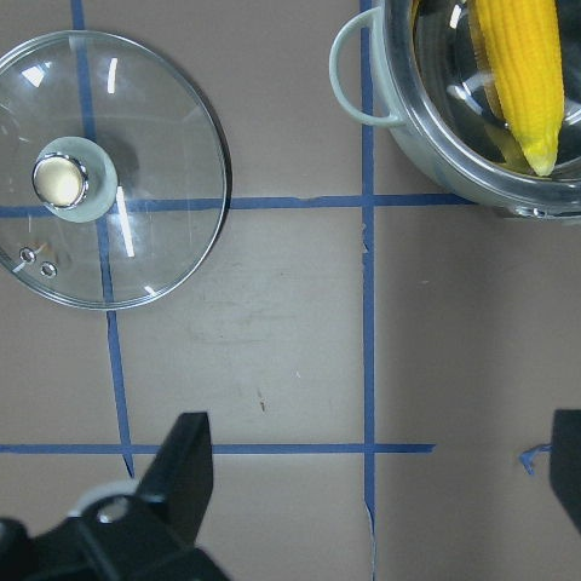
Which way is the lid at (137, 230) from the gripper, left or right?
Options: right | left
left
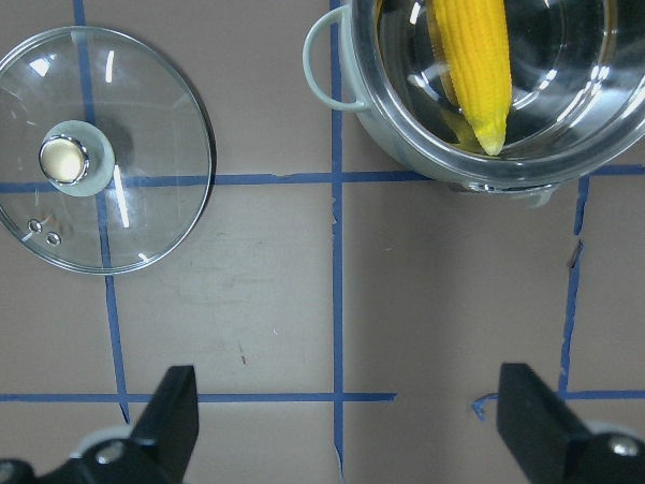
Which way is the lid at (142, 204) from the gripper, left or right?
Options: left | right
left
